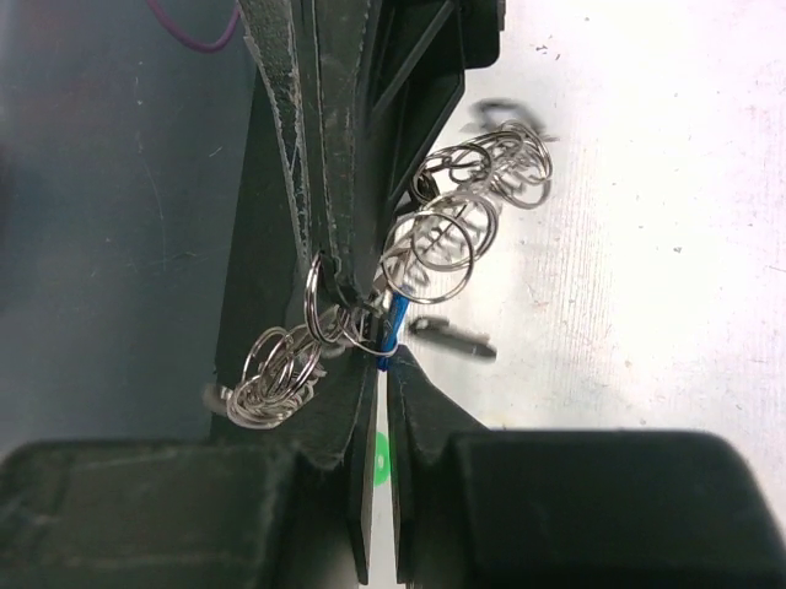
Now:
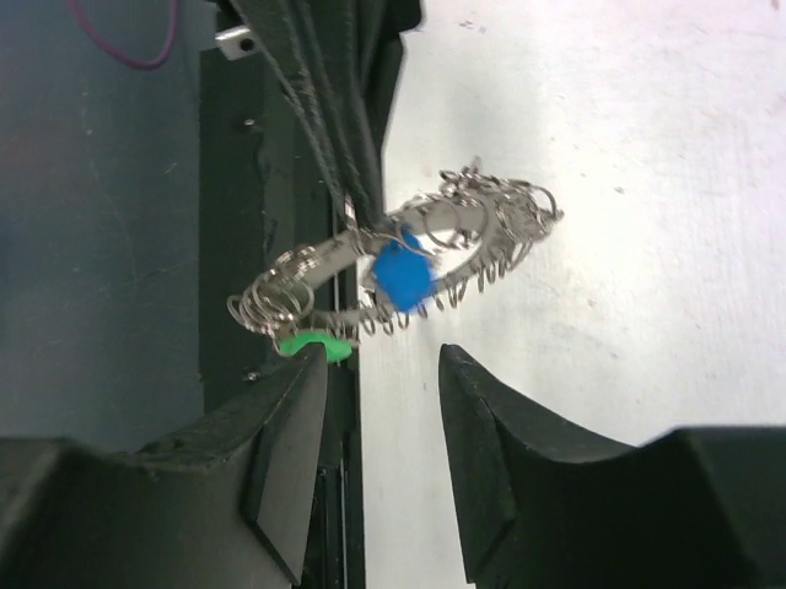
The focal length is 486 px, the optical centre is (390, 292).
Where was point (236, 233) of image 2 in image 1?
[271, 229]
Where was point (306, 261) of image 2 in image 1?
moved
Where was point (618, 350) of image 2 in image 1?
[648, 416]
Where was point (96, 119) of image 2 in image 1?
[148, 90]
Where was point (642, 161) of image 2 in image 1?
[707, 222]
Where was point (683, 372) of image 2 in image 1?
hidden
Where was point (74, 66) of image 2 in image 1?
[134, 34]
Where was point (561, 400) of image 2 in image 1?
hidden
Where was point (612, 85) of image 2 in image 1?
[687, 136]
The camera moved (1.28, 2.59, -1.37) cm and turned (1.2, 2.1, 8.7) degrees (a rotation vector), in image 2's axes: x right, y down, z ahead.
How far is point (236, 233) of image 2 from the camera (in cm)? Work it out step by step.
Same point in image 1: (271, 229)
Lens distortion: small
With the camera's turn undone = (271, 229) rotated by (-1.2, -2.1, -8.7) degrees = (245, 259)
Shift in y = 259 - 233 = 26 px
Pixels from centre = 259 - 292 = -33 px
Depth = (focal length · move down - pixels from centre · move ahead) / shift = (486 · 2.59 - (-33) · (-1.37)) / 26 = (1258.74 - 45.21) / 26 = 1213.53 / 26 = 46.7 cm
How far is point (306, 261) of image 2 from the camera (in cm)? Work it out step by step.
Same point in image 1: it moved, so can't triangulate
Depth by eye ≈ 17.3 cm
